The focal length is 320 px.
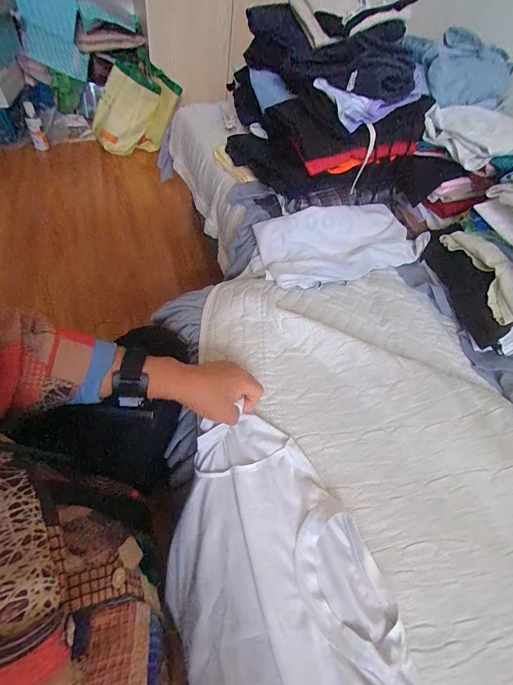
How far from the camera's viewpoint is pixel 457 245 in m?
0.58

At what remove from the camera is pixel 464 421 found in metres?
0.47

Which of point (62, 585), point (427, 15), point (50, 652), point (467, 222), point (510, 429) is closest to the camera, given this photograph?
point (50, 652)

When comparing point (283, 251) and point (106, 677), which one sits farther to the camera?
point (283, 251)

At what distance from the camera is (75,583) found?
242mm

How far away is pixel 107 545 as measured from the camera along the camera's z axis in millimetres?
293

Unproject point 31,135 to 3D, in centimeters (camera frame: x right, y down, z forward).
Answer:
(-115.2, -105.7, 166.0)

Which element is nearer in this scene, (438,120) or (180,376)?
(180,376)

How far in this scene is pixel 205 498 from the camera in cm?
40.0

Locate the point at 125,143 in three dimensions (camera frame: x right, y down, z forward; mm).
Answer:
(-732, -1110, 1817)

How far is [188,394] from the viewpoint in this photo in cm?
37.5

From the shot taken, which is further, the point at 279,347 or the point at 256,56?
the point at 256,56

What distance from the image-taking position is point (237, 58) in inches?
61.89

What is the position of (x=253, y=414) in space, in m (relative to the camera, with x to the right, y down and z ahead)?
(-0.004, 0.098, 0.440)

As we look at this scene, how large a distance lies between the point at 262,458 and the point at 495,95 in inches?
39.41

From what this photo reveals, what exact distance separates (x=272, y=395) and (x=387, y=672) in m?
0.30

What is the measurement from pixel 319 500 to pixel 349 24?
0.86 m

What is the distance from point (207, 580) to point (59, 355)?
0.29 meters

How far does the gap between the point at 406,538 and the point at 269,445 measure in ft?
0.64

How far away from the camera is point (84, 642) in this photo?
0.737ft

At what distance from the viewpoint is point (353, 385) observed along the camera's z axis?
0.50m

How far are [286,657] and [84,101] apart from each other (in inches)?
96.43

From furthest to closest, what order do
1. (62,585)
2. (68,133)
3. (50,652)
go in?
(68,133)
(62,585)
(50,652)
